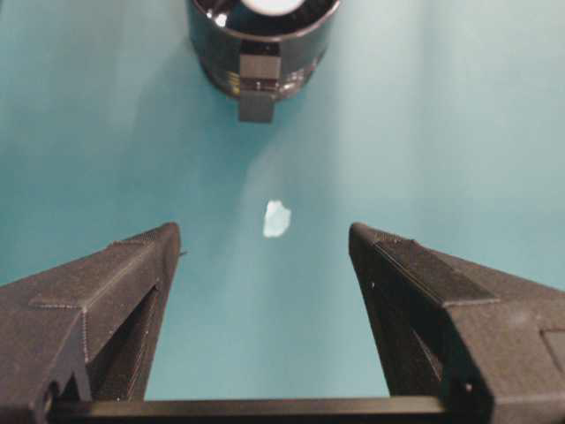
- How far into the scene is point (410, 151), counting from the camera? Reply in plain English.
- Depth: 30 centimetres.
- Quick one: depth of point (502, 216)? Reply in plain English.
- It's 29 centimetres away.
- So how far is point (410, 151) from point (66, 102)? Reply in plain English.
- roughly 18 centimetres
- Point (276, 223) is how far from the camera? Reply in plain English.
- 28 centimetres from the camera.
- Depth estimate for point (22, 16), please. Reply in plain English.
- It's roughly 31 centimetres from the lens.
